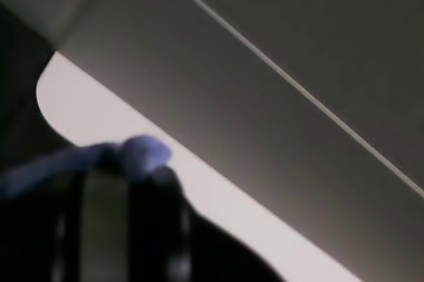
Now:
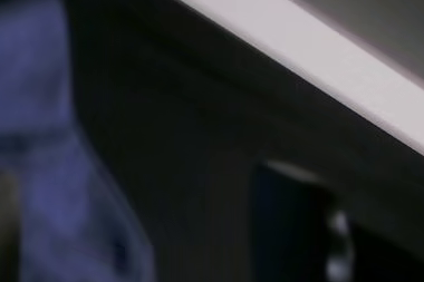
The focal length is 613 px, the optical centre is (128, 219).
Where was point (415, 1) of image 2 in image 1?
[315, 177]
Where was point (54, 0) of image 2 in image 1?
out of view
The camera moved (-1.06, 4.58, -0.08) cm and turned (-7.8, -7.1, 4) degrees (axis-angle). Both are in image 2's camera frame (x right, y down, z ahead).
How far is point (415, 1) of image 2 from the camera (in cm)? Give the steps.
Same point in image 1: (315, 177)
Lens distortion: small
With the camera's turn undone = (315, 177) rotated by (7.8, 7.1, -4) degrees = (400, 71)
Parallax in y = 71 - 1 = 70 px
Pixels from centre = 71 - 219 = -148 px
Depth = (focal length * move down - pixels from centre * move ahead) / parallax = (613 * 4.58 - (-148) * (-0.08)) / 70 = (2807.54 - 11.84) / 70 = 2795.7 / 70 = 39.9 cm
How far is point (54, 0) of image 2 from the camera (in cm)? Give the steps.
Same point in image 1: out of view, so can't triangulate
Depth: about 34.8 cm
